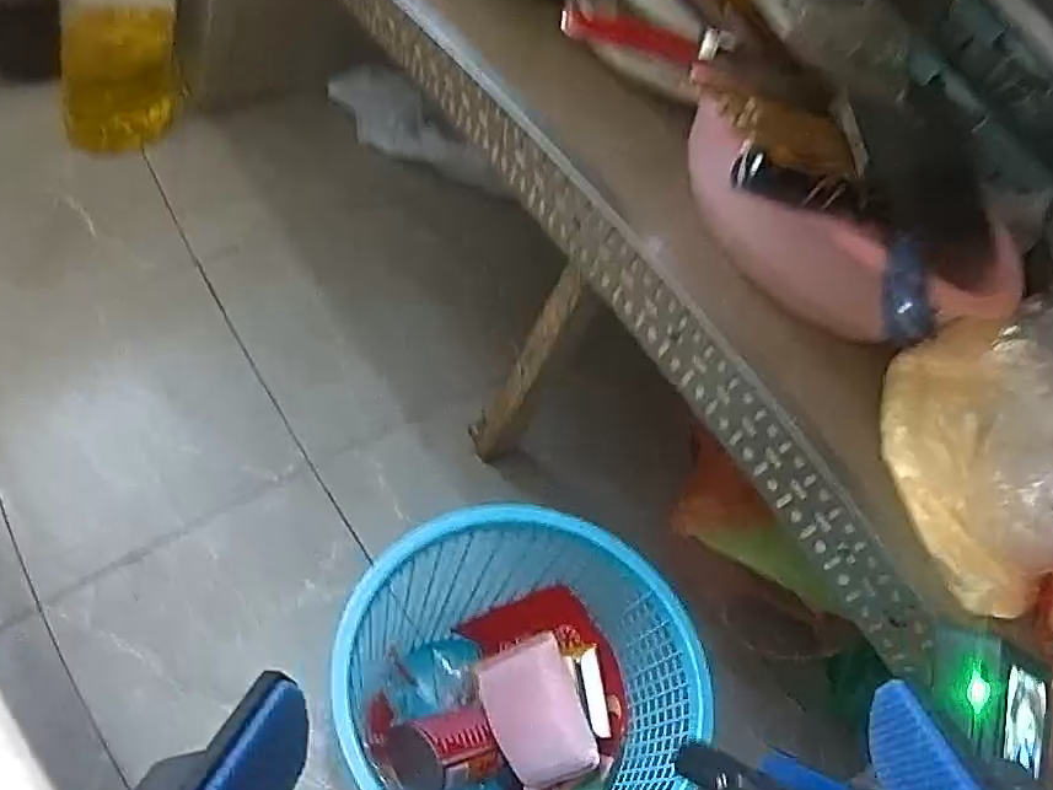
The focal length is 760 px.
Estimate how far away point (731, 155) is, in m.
0.438
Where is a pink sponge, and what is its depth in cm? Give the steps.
Pixel: (528, 697)
Opposite edges: (508, 647), (564, 782)
Span in the image = sqrt((564 - 508)^2 + (782 - 647)^2) = 146 px
Real span ≈ 11.3 cm
Depth = focal length * real span / span in the image = 760 * 11.3 / 146 = 58.8 cm
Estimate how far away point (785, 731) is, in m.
0.760
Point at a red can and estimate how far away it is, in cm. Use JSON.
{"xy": [446, 752], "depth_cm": 55.9}
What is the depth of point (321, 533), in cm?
68.2
